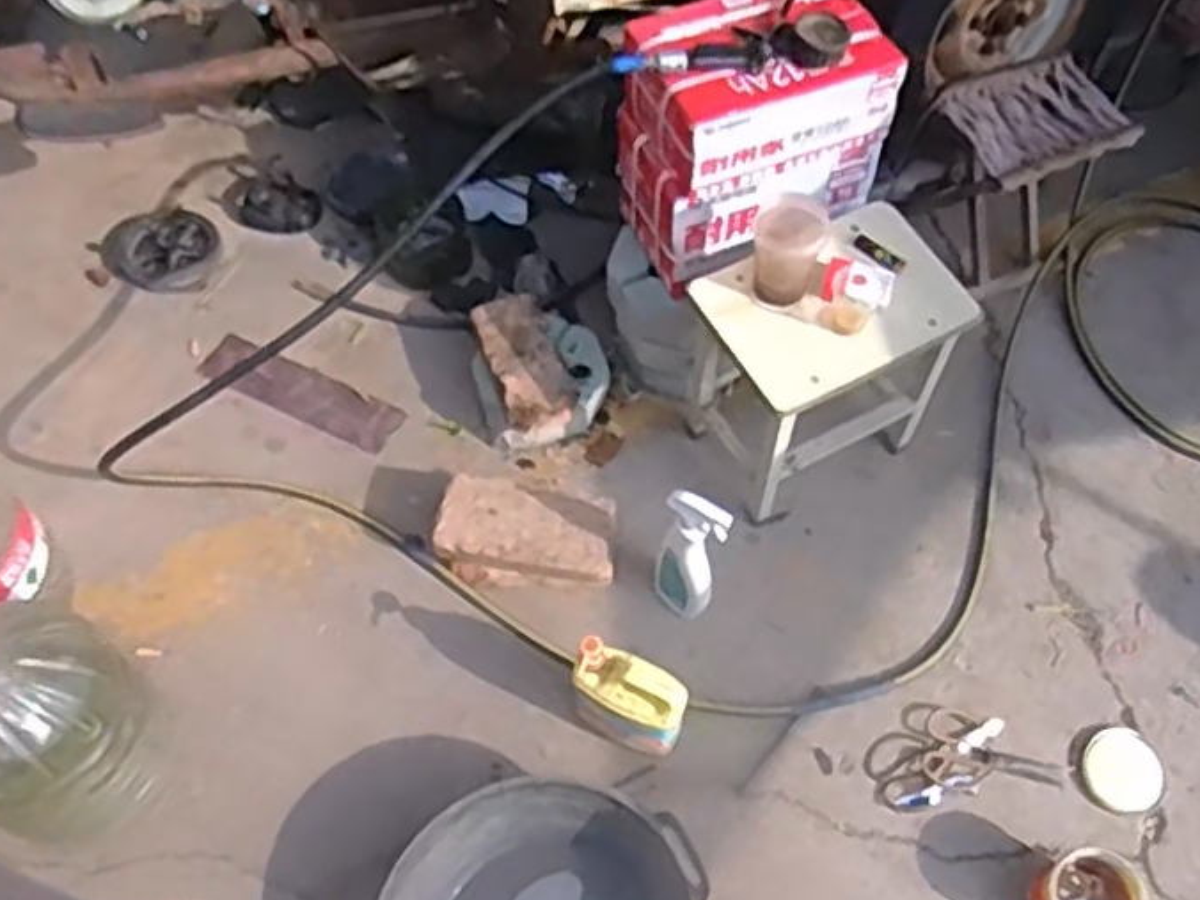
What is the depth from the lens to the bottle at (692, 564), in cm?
149.2
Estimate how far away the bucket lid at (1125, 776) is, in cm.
155.9
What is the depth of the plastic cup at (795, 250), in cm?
140.7
